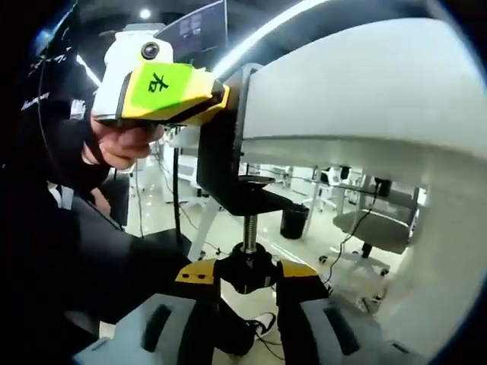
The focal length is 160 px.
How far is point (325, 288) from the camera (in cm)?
6.1
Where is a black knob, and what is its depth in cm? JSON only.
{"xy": [248, 287], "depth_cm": 8.3}
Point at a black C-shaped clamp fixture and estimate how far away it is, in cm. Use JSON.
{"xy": [221, 160], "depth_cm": 5.9}
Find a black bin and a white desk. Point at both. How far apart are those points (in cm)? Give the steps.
Black bin: at (293, 220), depth ~ 129.3 cm
White desk: at (342, 90), depth ~ 2.1 cm
Offset in the image plane ~ 48.0 cm
Depth offset = 129.3 - 2.1 = 127.2 cm
Total distance = sqrt(offset in the image plane**2 + depth offset**2) = sqrt(48.0**2 + 127.2**2) = 136.0 cm
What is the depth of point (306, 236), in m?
1.35
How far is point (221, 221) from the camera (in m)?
1.50
